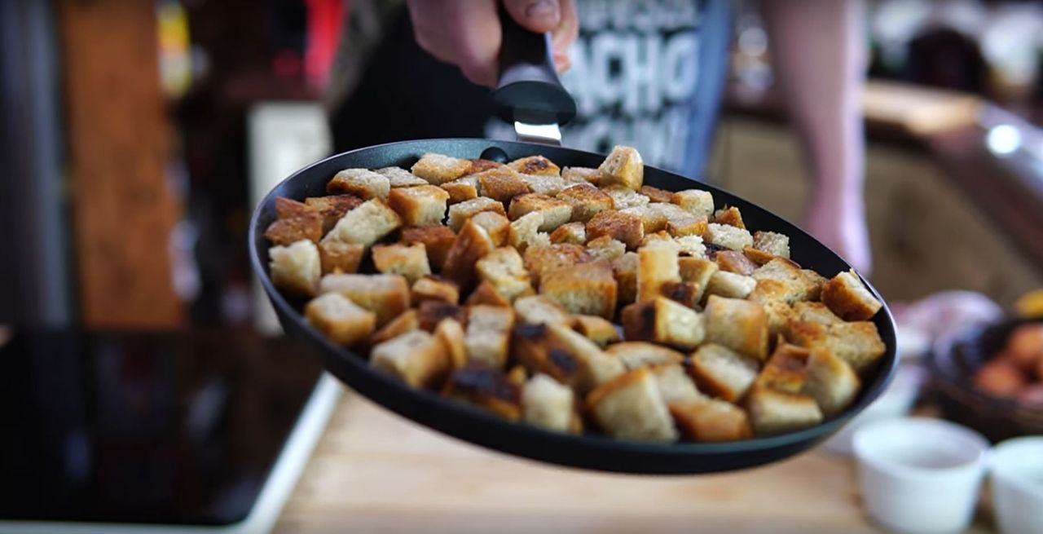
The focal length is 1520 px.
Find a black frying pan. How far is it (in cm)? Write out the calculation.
Location: (515, 430)
Edges: (265, 201), (849, 415)
Apparent size = sqrt((849 - 265)**2 + (415 - 201)**2) = 622 px
True size ~ 23.2 cm
Depth = focal length * true size / apparent size = 1520 * 23.2 / 622 = 56.7 cm
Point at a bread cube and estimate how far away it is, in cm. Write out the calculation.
Location: (632, 408)
Edges: (593, 390), (676, 430)
Apparent size = sqrt((676 - 593)**2 + (430 - 390)**2) = 92 px
True size ~ 3.3 cm
Depth = focal length * true size / apparent size = 1520 * 3.3 / 92 = 54.5 cm
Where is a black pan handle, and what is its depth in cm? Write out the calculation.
Location: (529, 78)
Edges: (502, 6), (544, 123)
Apparent size = sqrt((544 - 502)**2 + (123 - 6)**2) = 124 px
True size ~ 5.7 cm
Depth = focal length * true size / apparent size = 1520 * 5.7 / 124 = 69.9 cm
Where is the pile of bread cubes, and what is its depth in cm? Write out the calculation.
Location: (574, 297)
Edges: (269, 235), (878, 355)
Apparent size = sqrt((878 - 269)**2 + (355 - 235)**2) = 621 px
True size ~ 24.5 cm
Depth = focal length * true size / apparent size = 1520 * 24.5 / 621 = 60.0 cm
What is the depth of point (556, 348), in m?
0.568
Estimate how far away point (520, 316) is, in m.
0.583
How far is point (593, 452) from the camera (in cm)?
54.3
